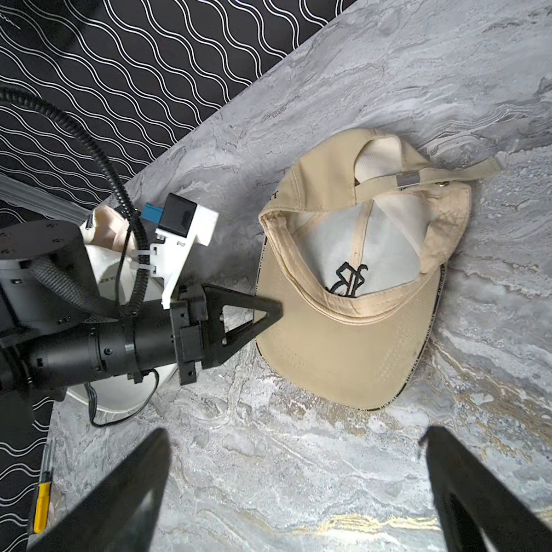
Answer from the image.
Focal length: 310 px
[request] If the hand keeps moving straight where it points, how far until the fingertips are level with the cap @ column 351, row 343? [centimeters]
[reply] about 18.8 cm
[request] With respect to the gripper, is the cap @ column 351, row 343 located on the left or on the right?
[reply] right
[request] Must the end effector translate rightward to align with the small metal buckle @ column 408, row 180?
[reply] yes
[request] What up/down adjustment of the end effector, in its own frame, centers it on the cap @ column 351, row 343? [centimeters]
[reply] 11.5 cm down
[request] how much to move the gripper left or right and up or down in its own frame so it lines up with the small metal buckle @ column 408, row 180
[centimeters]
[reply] 9.9 cm right and 2.8 cm up
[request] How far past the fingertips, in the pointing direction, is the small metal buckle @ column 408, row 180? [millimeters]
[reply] about 237 mm
